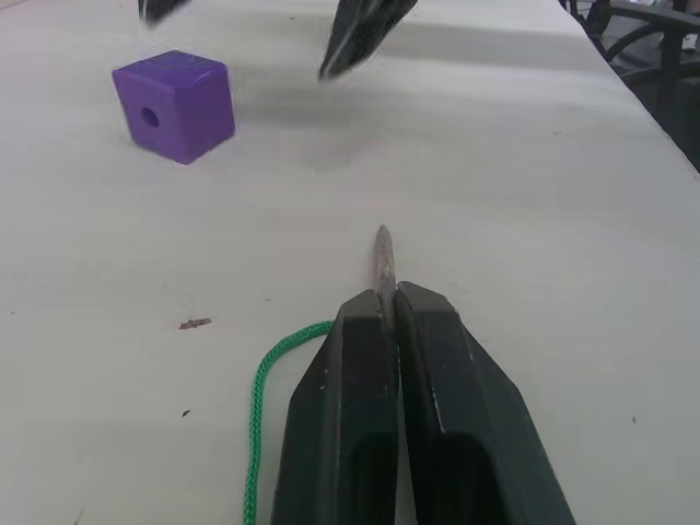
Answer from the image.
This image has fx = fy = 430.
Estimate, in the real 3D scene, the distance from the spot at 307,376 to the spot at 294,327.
~4.8 cm
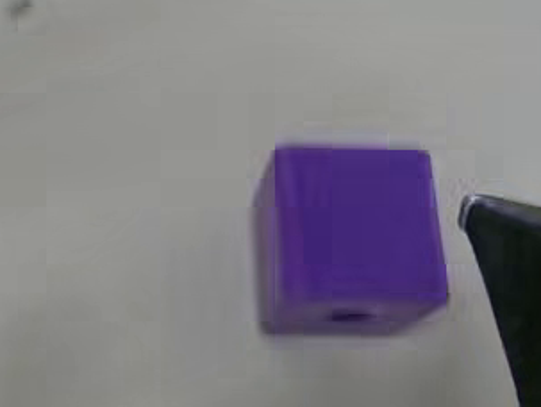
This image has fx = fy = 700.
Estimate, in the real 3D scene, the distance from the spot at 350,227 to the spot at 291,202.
~1.0 cm
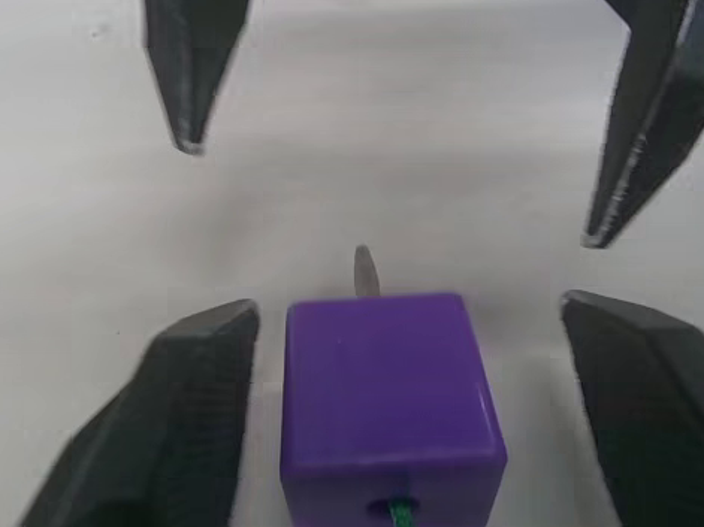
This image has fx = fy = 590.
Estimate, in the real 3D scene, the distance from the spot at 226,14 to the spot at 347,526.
~8.4 cm
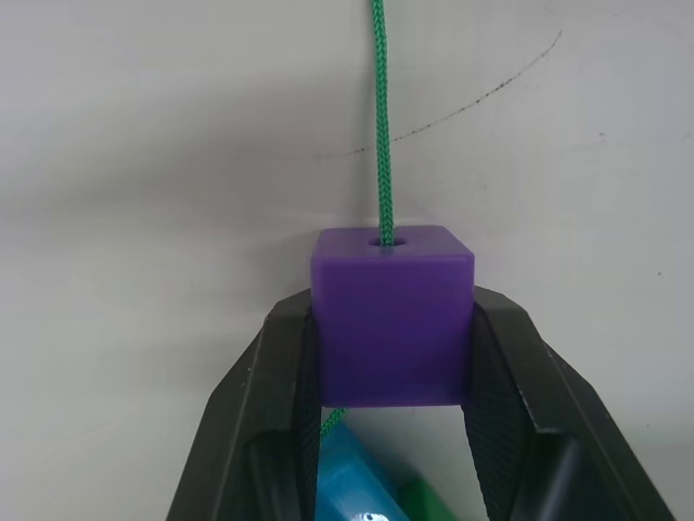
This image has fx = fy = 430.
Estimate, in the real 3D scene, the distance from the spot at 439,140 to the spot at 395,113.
~1.2 cm
